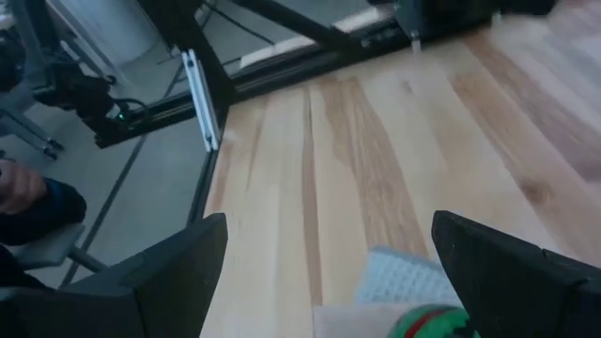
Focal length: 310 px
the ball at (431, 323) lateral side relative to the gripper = right
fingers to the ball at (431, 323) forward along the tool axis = 0.5 in
